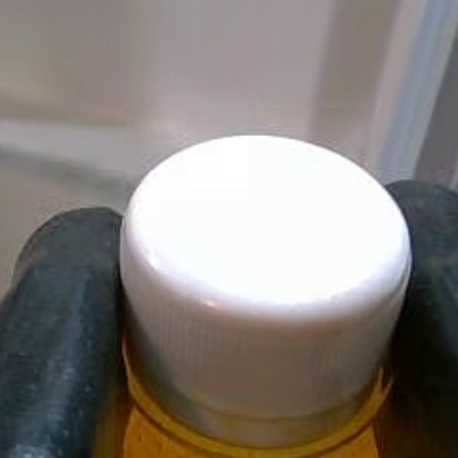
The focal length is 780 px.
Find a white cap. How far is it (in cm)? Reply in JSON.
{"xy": [266, 256], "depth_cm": 7.1}
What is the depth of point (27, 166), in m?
0.545
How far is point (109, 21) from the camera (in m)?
0.522
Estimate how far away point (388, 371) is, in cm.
8.0
